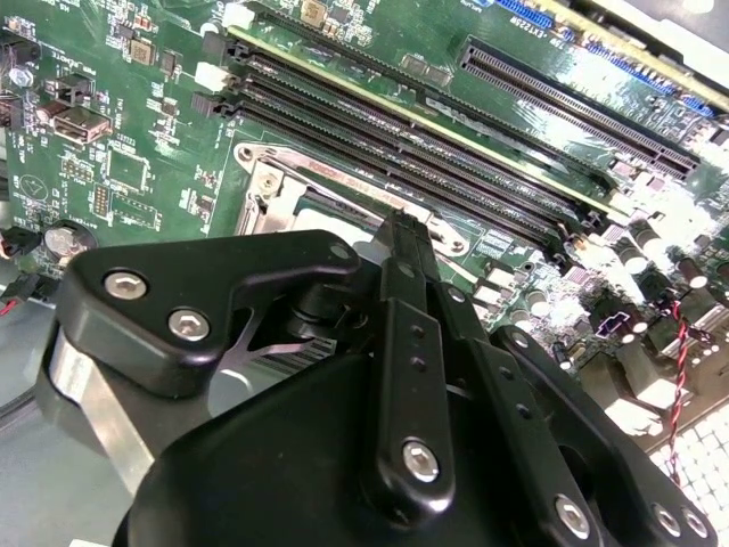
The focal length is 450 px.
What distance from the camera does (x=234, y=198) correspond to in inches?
7.43

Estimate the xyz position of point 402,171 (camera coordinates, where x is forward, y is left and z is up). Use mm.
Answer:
(169, -15, 37)

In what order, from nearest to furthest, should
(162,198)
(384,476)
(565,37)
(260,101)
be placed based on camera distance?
(384,476), (565,37), (260,101), (162,198)

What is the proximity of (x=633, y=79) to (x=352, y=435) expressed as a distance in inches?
5.83

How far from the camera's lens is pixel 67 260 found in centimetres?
21.2

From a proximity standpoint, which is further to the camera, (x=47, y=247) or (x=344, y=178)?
(x=47, y=247)

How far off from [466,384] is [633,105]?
0.120 meters

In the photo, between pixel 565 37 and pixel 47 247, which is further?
pixel 47 247

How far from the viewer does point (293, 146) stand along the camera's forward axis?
0.566 ft

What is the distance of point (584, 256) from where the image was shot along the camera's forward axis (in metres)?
0.166

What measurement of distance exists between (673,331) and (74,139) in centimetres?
25.3

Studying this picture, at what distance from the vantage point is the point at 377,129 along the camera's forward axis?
163mm

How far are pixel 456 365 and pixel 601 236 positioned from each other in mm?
93

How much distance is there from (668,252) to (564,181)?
0.071 m

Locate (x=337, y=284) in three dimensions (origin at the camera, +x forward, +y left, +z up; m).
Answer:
(0.111, 0.006, -0.003)

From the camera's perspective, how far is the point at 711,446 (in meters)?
0.175

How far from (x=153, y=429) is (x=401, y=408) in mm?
38

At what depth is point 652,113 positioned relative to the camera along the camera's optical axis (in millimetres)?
152

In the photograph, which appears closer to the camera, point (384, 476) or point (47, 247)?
point (384, 476)

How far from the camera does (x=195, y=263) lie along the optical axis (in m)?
0.087

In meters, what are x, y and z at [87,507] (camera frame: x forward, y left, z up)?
(0.172, 0.107, -0.091)

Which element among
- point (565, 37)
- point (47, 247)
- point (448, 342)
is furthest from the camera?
point (47, 247)

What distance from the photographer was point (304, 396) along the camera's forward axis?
0.246 ft
